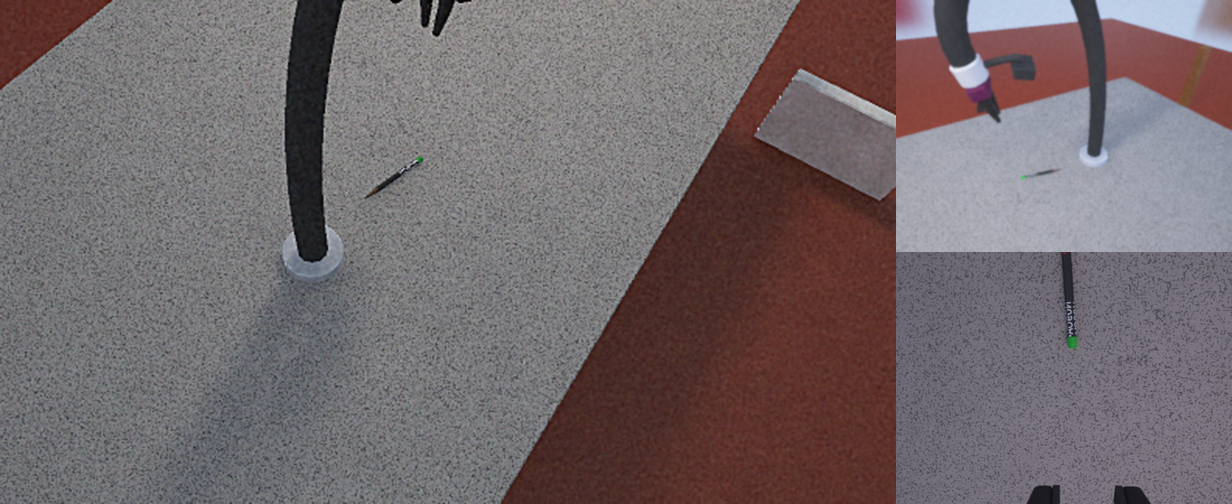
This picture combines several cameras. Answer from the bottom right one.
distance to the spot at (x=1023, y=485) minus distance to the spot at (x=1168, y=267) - 6.2cm
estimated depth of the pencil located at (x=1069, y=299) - 32.5cm
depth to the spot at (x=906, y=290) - 36.0cm
